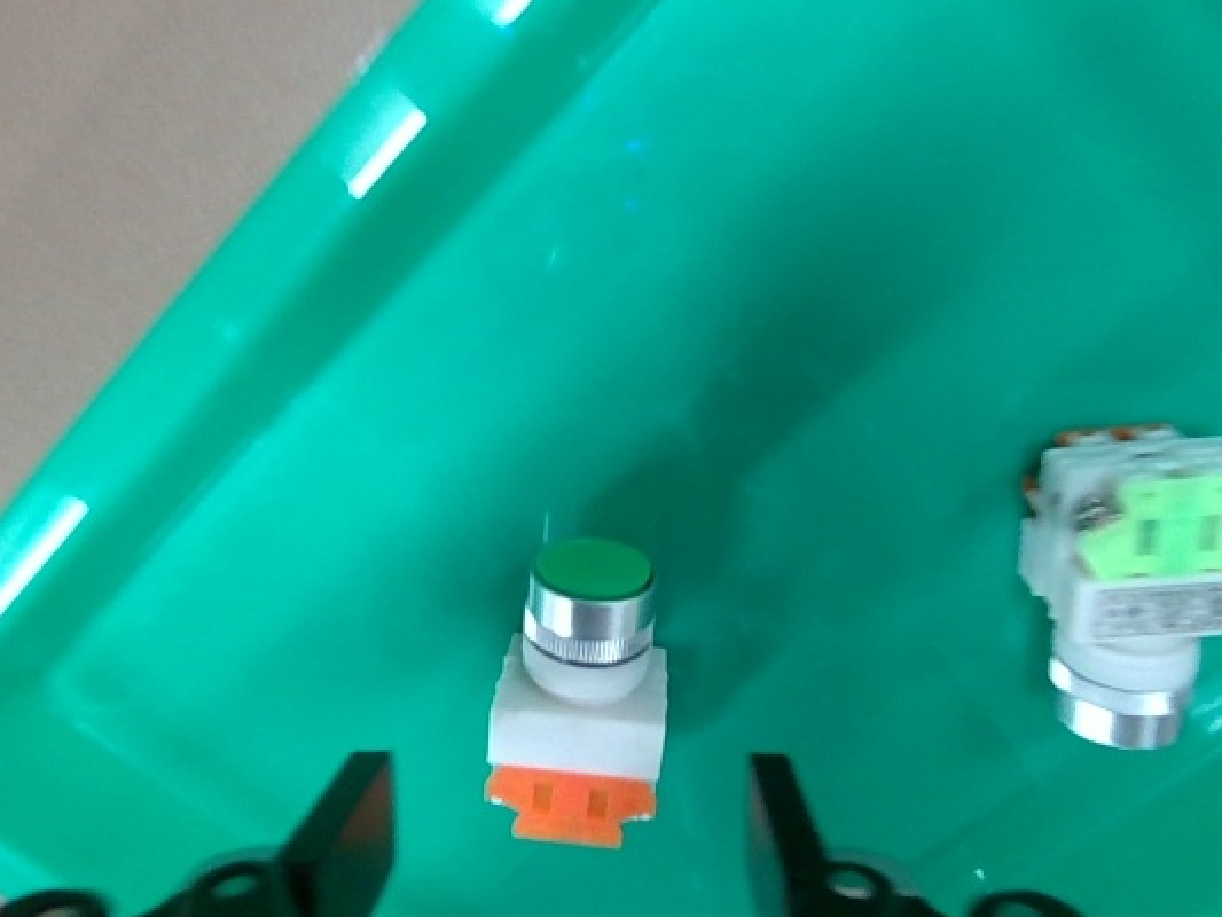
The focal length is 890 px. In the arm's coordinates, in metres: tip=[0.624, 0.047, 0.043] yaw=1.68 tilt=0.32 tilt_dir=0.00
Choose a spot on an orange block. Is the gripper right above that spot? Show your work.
Orange block: at (560, 805)
Going straight down, the gripper lands at: (579, 719)
Gap right in the image: about -0.005 m
Gap up in the image: about -0.023 m
Image right, in the arm's axes = (cos(yaw), sin(yaw)) = (cos(1.68), sin(1.68)) = (-0.109, 0.994)
Image up, in the arm's axes = (-sin(yaw), cos(yaw)) = (-0.994, -0.109)
Move = gap right * image right + gap up * image up = -0.005 * (-0.109, 0.994) + (-0.023) * (-0.994, -0.109) = (0.023, -0.002) m
Goal = tip + move = (0.624, 0.047) + (0.023, -0.002) = (0.647, 0.045) m
Length of the move = sqrt(0.023^2 + (-0.002)^2) = 0.023 m
Lined up (within 0.02 m)? 0.023 >= 0.02, so no
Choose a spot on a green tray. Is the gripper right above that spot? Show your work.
Green tray: at (723, 241)
Going straight down, the gripper lands at: (579, 719)
Gap right in the image: about 0.029 m
Gap up in the image: about 0.091 m
Image right, in the arm's axes = (cos(yaw), sin(yaw)) = (cos(1.68), sin(1.68)) = (-0.109, 0.994)
Image up, in the arm's axes = (-sin(yaw), cos(yaw)) = (-0.994, -0.109)
Move = gap right * image right + gap up * image up = 0.029 * (-0.109, 0.994) + 0.091 * (-0.994, -0.109) = (-0.094, 0.019) m
Goal = tip + move = (0.624, 0.047) + (-0.094, 0.019) = (0.530, 0.066) m
Length of the move = sqrt((-0.094)^2 + 0.019^2) = 0.096 m
Lined up (within 0.02 m)? 0.096 >= 0.02, so no
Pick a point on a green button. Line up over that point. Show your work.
Green button: at (590, 569)
Going straight down, the gripper lands at: (579, 719)
Gap right in the image: about 0.002 m
Gap up in the image: about 0.027 m
Image right, in the arm's axes = (cos(yaw), sin(yaw)) = (cos(1.68), sin(1.68)) = (-0.109, 0.994)
Image up, in the arm's axes = (-sin(yaw), cos(yaw)) = (-0.994, -0.109)
Move = gap right * image right + gap up * image up = 0.002 * (-0.109, 0.994) + 0.027 * (-0.994, -0.109) = (-0.027, -0.001) m
Goal = tip + move = (0.624, 0.047) + (-0.027, -0.001) = (0.597, 0.046) m
Length of the move = sqrt((-0.027)^2 + (-0.001)^2) = 0.027 m
Already lined up (within 0.02 m)? 0.027 >= 0.02, so no
